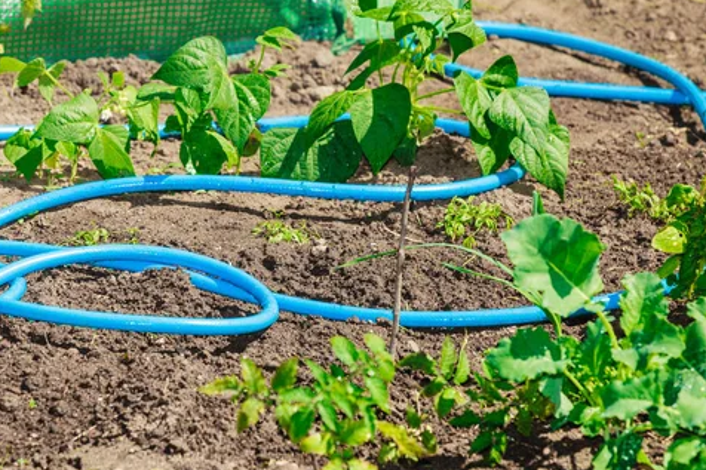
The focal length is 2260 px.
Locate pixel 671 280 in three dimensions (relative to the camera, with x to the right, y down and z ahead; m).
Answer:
(0.83, 0.12, 5.90)

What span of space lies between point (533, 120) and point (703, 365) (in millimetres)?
2258

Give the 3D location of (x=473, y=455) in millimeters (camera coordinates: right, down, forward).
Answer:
(274, 502, 5131)

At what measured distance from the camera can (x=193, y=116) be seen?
6.98 m

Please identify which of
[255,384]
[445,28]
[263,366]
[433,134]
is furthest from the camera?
[433,134]

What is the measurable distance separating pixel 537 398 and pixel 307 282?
4.32 feet

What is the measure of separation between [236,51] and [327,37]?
0.47 meters

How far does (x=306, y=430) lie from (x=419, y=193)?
2629 mm

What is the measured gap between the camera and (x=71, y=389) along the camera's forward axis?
5487 millimetres

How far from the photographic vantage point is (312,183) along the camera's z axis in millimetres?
6960

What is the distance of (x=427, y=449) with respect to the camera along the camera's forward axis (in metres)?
4.93

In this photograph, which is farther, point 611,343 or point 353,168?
point 353,168

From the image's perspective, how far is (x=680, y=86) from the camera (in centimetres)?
861

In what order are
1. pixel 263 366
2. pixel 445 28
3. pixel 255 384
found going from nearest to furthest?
pixel 255 384 < pixel 263 366 < pixel 445 28

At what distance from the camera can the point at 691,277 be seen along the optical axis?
581cm

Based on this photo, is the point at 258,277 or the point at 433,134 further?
the point at 433,134

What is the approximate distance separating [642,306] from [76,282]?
205 cm

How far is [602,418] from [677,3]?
6.21 meters

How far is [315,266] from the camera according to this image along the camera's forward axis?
6.48 meters

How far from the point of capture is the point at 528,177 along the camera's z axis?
298 inches

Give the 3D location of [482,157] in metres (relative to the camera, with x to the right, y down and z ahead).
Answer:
(0.40, -0.24, 6.93)

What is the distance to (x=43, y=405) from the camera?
539cm

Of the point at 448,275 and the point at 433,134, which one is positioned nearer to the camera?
the point at 448,275
